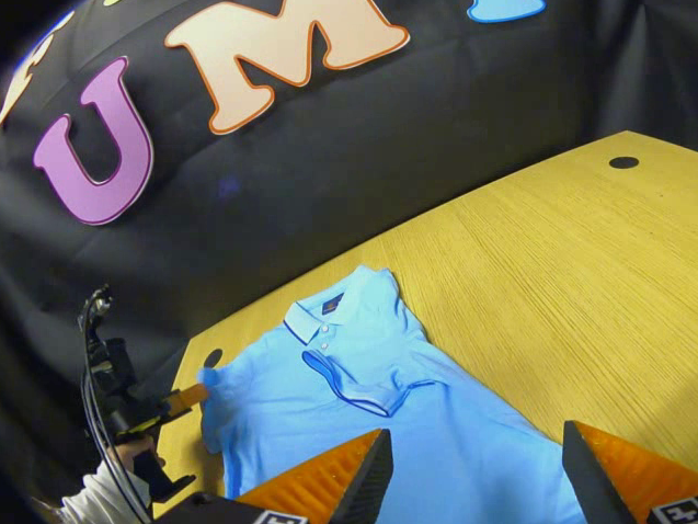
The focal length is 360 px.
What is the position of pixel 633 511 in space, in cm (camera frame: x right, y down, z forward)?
(6.7, 7.8, 4.6)

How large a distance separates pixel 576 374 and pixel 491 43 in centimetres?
62.5

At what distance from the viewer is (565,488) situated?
167mm

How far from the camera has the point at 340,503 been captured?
0.280 ft

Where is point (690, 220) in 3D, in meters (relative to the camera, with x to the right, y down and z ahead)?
(0.412, -0.072, 0.278)

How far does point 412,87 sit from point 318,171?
0.747ft

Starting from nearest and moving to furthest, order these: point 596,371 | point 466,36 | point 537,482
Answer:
1. point 537,482
2. point 596,371
3. point 466,36

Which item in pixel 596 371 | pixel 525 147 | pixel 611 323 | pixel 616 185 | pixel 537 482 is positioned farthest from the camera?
pixel 525 147

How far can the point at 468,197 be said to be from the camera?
0.60 metres

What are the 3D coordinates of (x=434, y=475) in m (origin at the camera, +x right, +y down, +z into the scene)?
(0.055, 0.200, 0.236)

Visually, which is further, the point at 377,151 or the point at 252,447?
the point at 377,151

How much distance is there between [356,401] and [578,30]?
32.74 inches

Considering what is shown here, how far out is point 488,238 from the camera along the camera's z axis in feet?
1.54

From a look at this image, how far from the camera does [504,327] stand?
1.066 ft

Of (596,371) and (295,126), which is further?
(295,126)

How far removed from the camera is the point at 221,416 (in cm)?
44.3

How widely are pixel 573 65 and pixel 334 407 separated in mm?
780

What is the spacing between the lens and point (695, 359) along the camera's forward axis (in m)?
0.17

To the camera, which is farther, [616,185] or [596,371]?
[616,185]

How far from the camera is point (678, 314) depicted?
0.21 m

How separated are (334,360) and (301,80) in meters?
0.49

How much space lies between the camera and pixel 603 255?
324 millimetres

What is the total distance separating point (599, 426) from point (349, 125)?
58.2 centimetres
